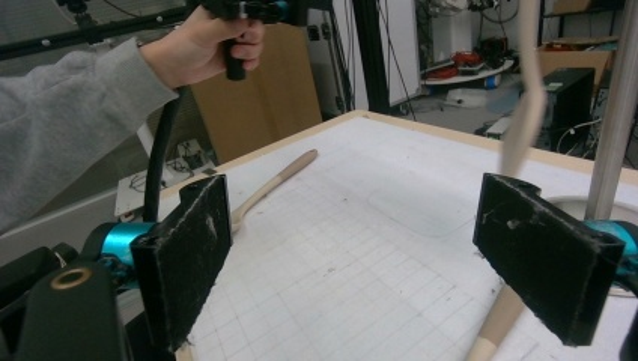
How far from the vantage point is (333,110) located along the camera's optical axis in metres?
2.489

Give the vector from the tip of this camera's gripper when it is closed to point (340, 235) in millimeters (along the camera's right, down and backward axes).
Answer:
(19, 66, -313)

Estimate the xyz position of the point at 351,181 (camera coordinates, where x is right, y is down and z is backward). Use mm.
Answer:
(53, 3, -544)

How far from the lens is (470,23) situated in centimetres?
281.5

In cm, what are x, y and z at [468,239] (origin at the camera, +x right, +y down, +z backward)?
(16.8, 6.8, -36.6)

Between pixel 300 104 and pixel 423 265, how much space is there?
1.874 meters

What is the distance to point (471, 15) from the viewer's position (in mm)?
2822

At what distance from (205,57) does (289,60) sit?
5.743 ft

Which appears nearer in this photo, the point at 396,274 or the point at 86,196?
the point at 396,274

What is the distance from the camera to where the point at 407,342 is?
0.912ft

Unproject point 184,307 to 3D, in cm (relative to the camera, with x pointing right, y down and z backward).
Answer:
(-3.0, 2.8, -7.1)

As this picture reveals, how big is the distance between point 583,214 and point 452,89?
8.870 feet

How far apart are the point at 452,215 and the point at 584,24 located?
308.1 centimetres

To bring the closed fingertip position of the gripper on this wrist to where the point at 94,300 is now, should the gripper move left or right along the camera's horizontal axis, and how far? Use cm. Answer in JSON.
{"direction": "left", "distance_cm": 4.5}

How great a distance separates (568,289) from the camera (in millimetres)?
66

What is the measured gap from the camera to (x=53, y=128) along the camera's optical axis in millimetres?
315

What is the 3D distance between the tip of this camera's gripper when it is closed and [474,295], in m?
0.255

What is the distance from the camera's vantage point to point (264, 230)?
18.66 inches

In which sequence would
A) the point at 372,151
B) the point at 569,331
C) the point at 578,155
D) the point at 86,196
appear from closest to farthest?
the point at 569,331 < the point at 372,151 < the point at 578,155 < the point at 86,196

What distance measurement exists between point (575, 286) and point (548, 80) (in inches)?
74.61

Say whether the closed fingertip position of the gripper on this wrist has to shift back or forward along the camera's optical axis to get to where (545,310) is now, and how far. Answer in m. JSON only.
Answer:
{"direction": "back", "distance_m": 0.040}

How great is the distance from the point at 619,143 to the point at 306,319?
1.041 ft

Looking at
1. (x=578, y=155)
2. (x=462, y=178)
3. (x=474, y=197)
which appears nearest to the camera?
(x=474, y=197)

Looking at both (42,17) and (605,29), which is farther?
(605,29)

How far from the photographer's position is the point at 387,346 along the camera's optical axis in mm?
278

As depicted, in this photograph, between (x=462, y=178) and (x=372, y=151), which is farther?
(x=372, y=151)

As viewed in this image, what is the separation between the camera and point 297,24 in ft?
0.976
